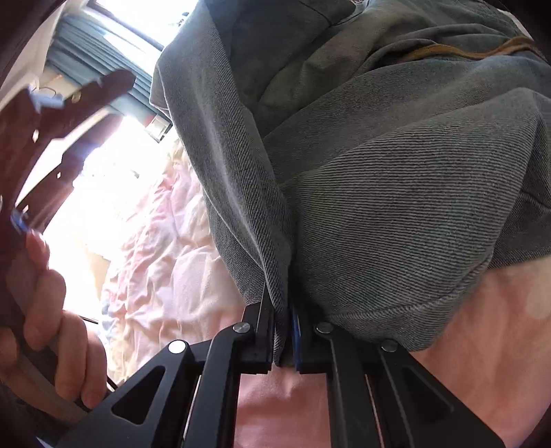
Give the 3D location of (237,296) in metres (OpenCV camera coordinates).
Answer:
(-0.030, 0.045, 0.141)

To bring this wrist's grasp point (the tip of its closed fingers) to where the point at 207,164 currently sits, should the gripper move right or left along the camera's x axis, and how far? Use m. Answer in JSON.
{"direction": "left", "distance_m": 0.041}

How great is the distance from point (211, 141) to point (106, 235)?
4.284ft

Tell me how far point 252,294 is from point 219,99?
0.341 feet

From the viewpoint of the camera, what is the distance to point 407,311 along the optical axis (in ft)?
0.222

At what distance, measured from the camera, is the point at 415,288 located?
0.219 feet

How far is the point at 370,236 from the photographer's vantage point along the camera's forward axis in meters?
0.078

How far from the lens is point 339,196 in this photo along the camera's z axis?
0.086 m

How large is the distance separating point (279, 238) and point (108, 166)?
5.203 ft

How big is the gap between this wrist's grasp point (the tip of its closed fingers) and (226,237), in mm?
48

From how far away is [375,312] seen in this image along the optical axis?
77 mm

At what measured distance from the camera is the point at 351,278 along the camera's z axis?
0.085 meters

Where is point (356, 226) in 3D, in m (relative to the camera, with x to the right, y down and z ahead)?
(0.031, -0.002, 0.082)

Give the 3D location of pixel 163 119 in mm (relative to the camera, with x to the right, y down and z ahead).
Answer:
(-988, -940, 1394)

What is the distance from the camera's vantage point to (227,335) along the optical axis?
71mm

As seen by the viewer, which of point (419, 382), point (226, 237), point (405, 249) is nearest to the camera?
point (419, 382)

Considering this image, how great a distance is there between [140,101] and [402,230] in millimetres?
2031

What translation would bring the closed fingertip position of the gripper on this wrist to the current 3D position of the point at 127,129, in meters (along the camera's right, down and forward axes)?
(-0.949, -0.671, 0.812)

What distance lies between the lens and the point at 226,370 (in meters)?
0.053

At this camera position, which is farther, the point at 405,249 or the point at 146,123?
the point at 146,123

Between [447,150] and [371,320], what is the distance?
7.3cm

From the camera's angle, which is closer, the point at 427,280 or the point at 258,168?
the point at 427,280

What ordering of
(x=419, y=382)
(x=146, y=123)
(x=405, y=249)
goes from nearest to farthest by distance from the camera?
(x=419, y=382) → (x=405, y=249) → (x=146, y=123)

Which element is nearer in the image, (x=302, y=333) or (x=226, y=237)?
(x=302, y=333)

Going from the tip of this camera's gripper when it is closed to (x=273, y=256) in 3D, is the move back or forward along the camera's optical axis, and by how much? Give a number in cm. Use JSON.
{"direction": "back", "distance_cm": 3.6}

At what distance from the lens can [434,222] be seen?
2.40 inches

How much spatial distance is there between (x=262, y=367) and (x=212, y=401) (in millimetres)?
26
